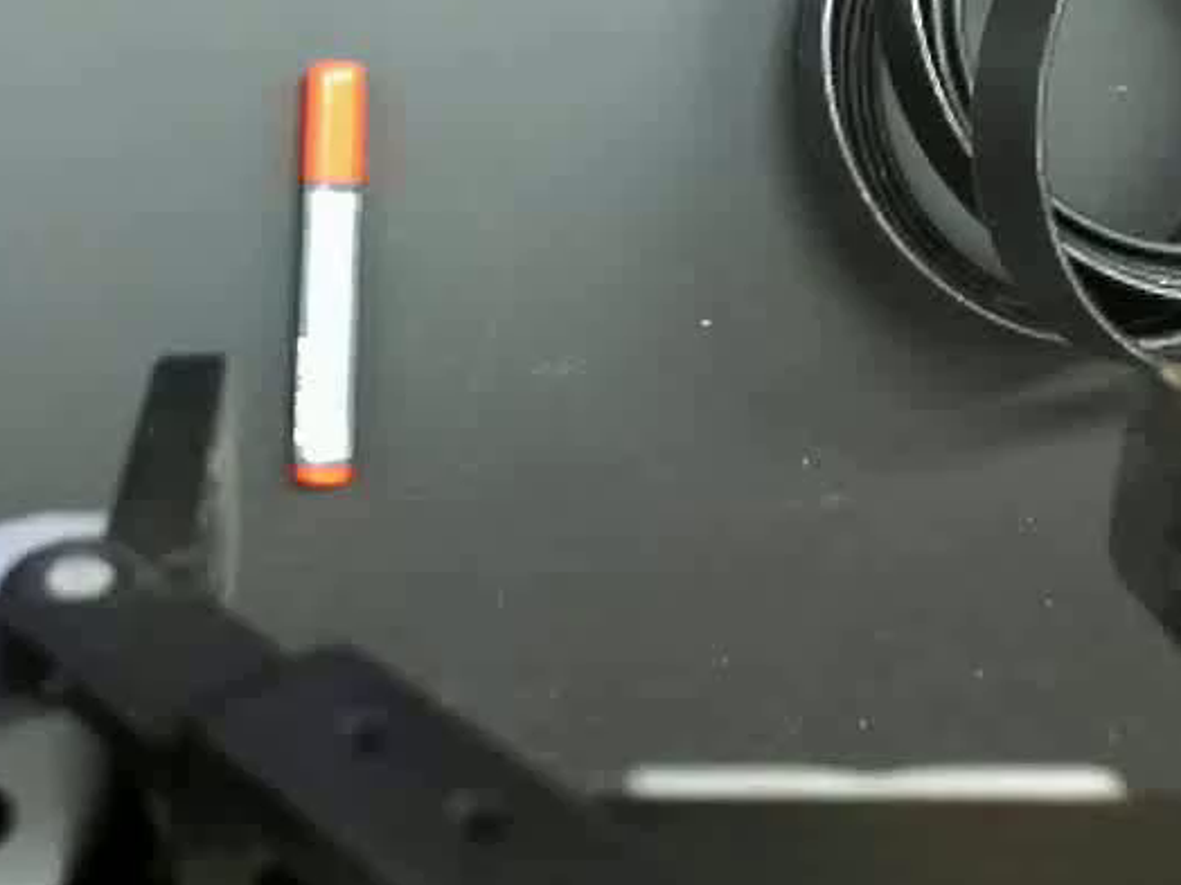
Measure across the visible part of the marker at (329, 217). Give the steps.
True size ~ 13.0 cm
Edge pixels: (321, 487), (334, 62)
Size in the image = sqrt((334 - 321)**2 + (487 - 62)**2) = 425 px
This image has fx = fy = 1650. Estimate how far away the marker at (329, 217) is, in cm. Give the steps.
Distance from the camera = focal length * true size / size in the image = 1650 * 13.0 / 425 = 50.5 cm
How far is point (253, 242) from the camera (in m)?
0.511
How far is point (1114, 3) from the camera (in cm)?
54.6
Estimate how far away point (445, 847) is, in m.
0.083
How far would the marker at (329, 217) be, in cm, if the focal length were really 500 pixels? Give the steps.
Distance from the camera = focal length * true size / size in the image = 500 * 13.0 / 425 = 15.3 cm
